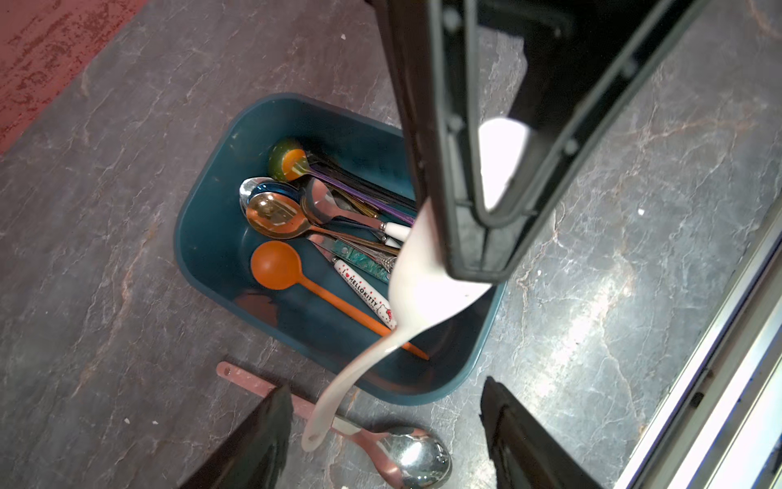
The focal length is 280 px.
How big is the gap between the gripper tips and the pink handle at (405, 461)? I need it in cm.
About 15.2 cm straight-line.
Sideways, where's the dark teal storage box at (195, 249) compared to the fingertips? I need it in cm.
15.4 cm left to line up with the dark teal storage box at (195, 249).
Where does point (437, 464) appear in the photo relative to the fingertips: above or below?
Point (437, 464) appears below the fingertips in the photo.
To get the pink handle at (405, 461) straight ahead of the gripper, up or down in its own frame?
In the gripper's own frame, the vertical direction toward the pink handle at (405, 461) is down.
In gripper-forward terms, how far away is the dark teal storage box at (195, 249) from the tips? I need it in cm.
Approx. 13.2 cm.
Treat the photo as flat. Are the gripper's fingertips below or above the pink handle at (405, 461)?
In the photo, the gripper's fingertips are above the pink handle at (405, 461).
